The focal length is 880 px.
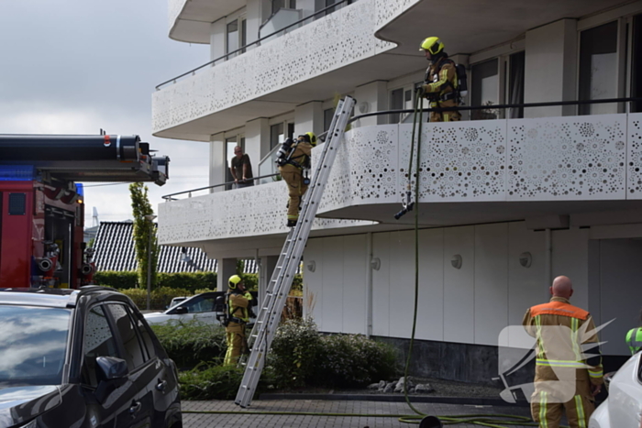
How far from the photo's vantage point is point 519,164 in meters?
12.1

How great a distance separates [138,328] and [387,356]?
9.48 m

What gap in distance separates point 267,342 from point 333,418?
1.56 meters

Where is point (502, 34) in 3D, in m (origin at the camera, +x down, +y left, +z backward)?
(-3.13, -3.16, -15.38)

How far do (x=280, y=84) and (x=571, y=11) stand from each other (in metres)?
8.41

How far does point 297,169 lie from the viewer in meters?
15.9

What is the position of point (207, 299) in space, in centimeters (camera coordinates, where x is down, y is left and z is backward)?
(213, 283, -2203)

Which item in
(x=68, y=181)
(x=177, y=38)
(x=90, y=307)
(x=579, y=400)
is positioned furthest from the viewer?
(x=177, y=38)

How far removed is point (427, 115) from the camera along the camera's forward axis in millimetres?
14242

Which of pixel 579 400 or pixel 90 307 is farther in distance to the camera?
pixel 579 400

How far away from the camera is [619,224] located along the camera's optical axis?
43.5 feet

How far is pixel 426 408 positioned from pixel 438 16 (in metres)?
6.23

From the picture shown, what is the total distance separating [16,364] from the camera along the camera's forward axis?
16.9ft

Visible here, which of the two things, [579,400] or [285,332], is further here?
[285,332]

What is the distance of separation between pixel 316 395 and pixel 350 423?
7.11 feet

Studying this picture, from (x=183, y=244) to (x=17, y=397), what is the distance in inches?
882

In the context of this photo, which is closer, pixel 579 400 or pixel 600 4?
pixel 579 400

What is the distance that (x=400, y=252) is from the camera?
18.4 m

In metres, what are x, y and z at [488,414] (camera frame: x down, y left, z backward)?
(2.71, -2.26, -11.91)

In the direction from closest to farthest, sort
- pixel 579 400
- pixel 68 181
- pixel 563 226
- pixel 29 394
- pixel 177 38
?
pixel 29 394
pixel 579 400
pixel 68 181
pixel 563 226
pixel 177 38

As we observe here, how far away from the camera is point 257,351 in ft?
42.0

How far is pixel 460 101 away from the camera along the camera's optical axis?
43.5ft

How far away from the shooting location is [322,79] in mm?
19562
